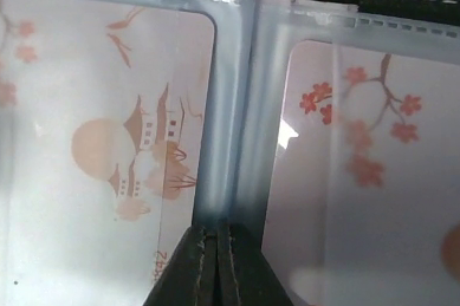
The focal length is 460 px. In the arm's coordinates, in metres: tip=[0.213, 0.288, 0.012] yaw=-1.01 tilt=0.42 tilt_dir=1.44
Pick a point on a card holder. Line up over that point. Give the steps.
Card holder: pixel (394, 131)
Spot straight below the gripper: (218, 250)
Offset right in the image ≈ 0.032 m
Offset up in the image ≈ 0.031 m
Image right, in the arm's axes = (cos(yaw), sin(yaw)) = (cos(-1.01), sin(-1.01)) = (0.532, -0.847)
Image up, in the arm's axes = (-sin(yaw), cos(yaw)) = (0.847, 0.532)
Move = offset right × image right + offset up × image up = 0.032 × (0.532, -0.847) + 0.031 × (0.847, 0.532) = (0.043, -0.011) m
Goal = tip + move = (0.213, 0.288) + (0.043, -0.011) = (0.256, 0.277) m
Length of the move = √(0.043² + (-0.011)²) = 0.044 m
Lined up before the move (within 0.02 m)? 0.044 ≥ 0.02, so no
